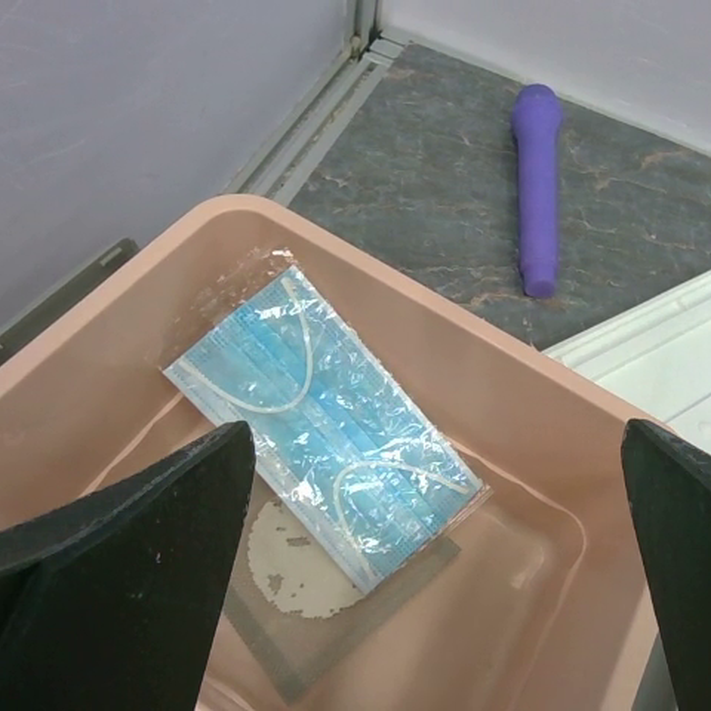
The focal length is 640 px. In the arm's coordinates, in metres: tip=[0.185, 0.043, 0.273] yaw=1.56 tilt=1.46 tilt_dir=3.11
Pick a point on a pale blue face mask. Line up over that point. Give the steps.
Pale blue face mask: at (372, 480)
Going straight down, the gripper lands at: (360, 634)
Offset right in the image ~ -0.001 m
Offset up in the image ~ 0.077 m
Image right, in the arm's axes = (cos(yaw), sin(yaw)) = (cos(1.56), sin(1.56)) = (0.011, 1.000)
Image up, in the arm's axes = (-sin(yaw), cos(yaw)) = (-1.000, 0.011)
Move = offset right * image right + offset up * image up = -0.001 * (0.011, 1.000) + 0.077 * (-1.000, 0.011) = (-0.077, 0.000) m
New position = tip + move = (0.185, 0.043) + (-0.077, 0.000) = (0.108, 0.043) m
Length of the move = sqrt((-0.077)**2 + 0.000**2) = 0.077 m
Lined up to begin with (within 0.02 m)? 0.077 >= 0.02, so no
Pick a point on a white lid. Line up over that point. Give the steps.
White lid: at (708, 356)
Going straight down, the gripper lands at: (360, 634)
Offset right in the image ~ 0.271 m
Offset up in the image ~ 0.219 m
Image right, in the arm's axes = (cos(yaw), sin(yaw)) = (cos(1.56), sin(1.56)) = (0.011, 1.000)
Image up, in the arm's axes = (-sin(yaw), cos(yaw)) = (-1.000, 0.011)
Move = offset right * image right + offset up * image up = 0.271 * (0.011, 1.000) + 0.219 * (-1.000, 0.011) = (-0.216, 0.273) m
New position = tip + move = (0.185, 0.043) + (-0.216, 0.273) = (-0.031, 0.316) m
Length of the move = sqrt((-0.216)**2 + 0.273**2) = 0.348 m
Lined up to begin with (within 0.02 m)? 0.348 >= 0.02, so no
